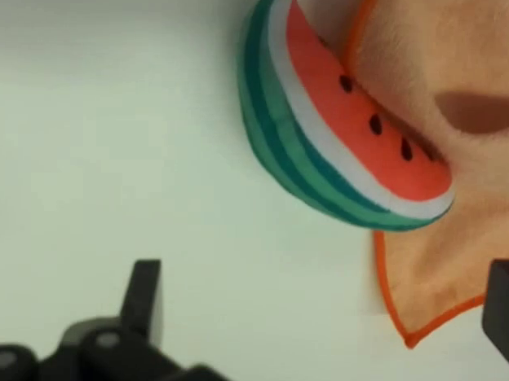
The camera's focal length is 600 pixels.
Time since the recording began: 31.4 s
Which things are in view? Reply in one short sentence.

A toy watermelon slice, an orange cloth, a pale surface and black gripper parts are in view.

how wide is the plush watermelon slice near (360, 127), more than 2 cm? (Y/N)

Y

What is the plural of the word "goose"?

Geese

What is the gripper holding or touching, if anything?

Nothing that can be seen.

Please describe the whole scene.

A toy watermelon slice with green stripes and a red face lies on a pale surface. Beside it on the right is a crumpled orange cloth with a brighter orange edge. Black gripper parts show at the lower left and the right edge.

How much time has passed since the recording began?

31.4 s

